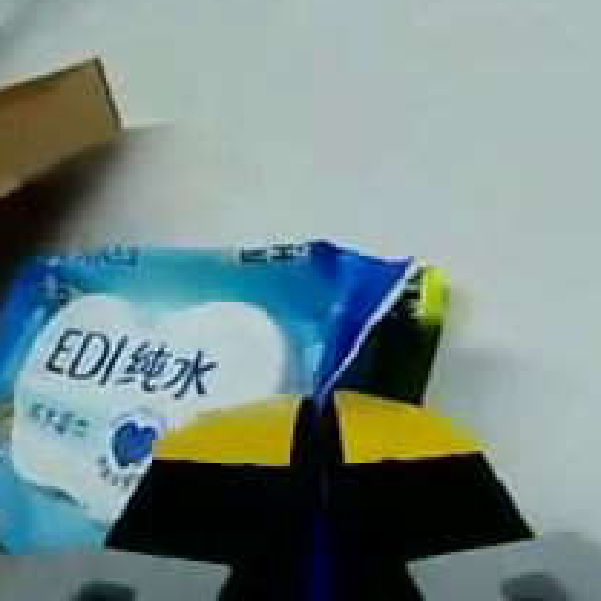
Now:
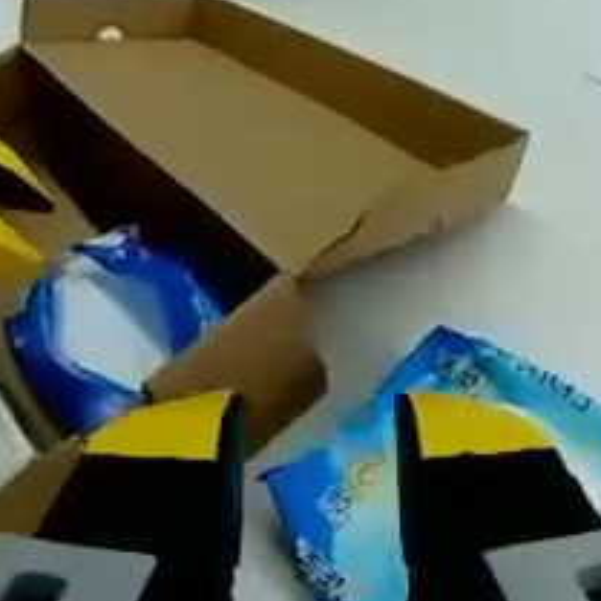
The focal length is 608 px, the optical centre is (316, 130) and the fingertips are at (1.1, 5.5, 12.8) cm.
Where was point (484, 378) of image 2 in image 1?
[71, 286]
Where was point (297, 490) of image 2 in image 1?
out of view
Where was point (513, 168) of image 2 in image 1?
[100, 100]
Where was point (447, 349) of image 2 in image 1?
[37, 281]
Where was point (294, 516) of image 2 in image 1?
out of view
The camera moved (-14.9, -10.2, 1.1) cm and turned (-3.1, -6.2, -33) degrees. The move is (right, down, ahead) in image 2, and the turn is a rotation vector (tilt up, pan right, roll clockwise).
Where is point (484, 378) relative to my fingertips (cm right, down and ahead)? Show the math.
Match in image 1: (71, 286)
Lens distortion: too large to triangulate
Depth ~ 21.5 cm
Right of the camera ~ 6.5 cm
Down from the camera ~ 9.6 cm
From the fingertips = (right, down, depth) - fingertips = (6.5, 9.6, 21.5) - (1.1, 5.5, 12.8) = (5.4, 4.1, 8.7) cm
Is that point where the fingertips would close? no
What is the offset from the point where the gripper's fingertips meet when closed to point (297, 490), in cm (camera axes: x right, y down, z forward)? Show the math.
Match in image 1: out of view, so can't triangulate
Depth ~ 18.1 cm
Right of the camera ~ -0.6 cm
Down from the camera ~ 12.3 cm
From the fingertips = (right, down, depth) - fingertips = (-0.6, 12.3, 18.1) - (1.1, 5.5, 12.8) = (-1.7, 6.8, 5.3) cm
Is that point where the fingertips would close? no
